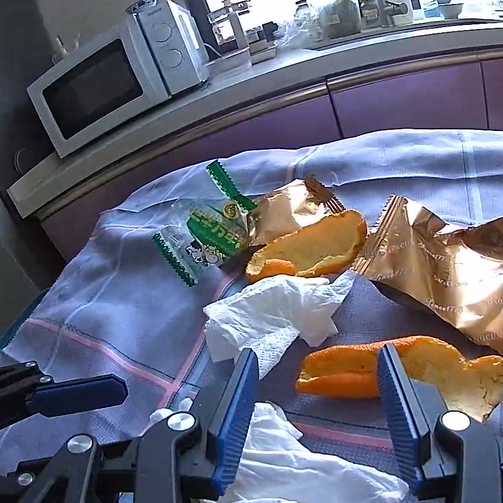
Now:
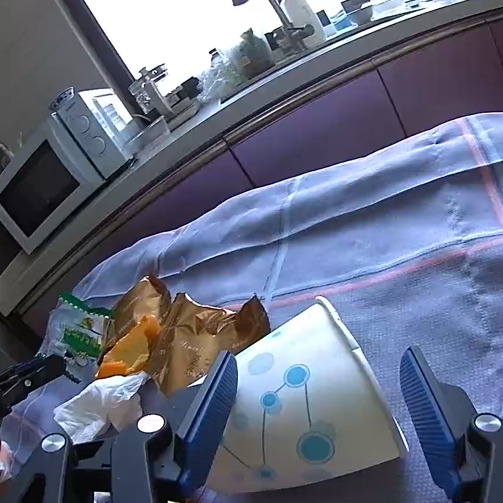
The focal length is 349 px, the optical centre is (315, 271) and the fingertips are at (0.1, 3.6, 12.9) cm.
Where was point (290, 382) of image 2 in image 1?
out of view
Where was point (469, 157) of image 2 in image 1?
out of view
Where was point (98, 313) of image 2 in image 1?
[240, 204]
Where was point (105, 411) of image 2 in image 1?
[303, 315]
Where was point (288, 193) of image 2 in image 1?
[462, 141]
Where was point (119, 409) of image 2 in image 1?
[320, 314]
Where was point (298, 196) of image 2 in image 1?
[478, 146]
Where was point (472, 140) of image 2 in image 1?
out of view
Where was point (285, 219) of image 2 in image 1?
[470, 161]
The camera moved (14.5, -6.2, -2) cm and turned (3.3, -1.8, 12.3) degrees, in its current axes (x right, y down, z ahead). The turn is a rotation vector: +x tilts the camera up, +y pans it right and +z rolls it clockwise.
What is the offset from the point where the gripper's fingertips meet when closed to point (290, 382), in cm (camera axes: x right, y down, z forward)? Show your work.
Same point in image 1: out of view, so can't triangulate
Estimated depth ≈ 11.5 cm
Right of the camera ≈ -0.9 cm
Down from the camera ≈ 3.8 cm
From the fingertips = (right, down, depth) - fingertips = (-0.9, 3.8, 11.5) - (0.1, 3.6, 12.9) = (-1.0, 0.2, -1.4) cm
Would the fingertips close on that exact spot? yes
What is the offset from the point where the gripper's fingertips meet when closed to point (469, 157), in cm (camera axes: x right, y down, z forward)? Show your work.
Same point in image 1: out of view, so can't triangulate
Estimated depth ≈ 22.6 cm
Right of the camera ≈ 11.1 cm
Down from the camera ≈ -8.2 cm
From the fingertips = (right, down, depth) - fingertips = (11.1, -8.2, 22.6) - (0.1, 3.6, 12.9) = (11.0, -11.8, 9.7) cm
Would the fingertips close on that exact spot? no
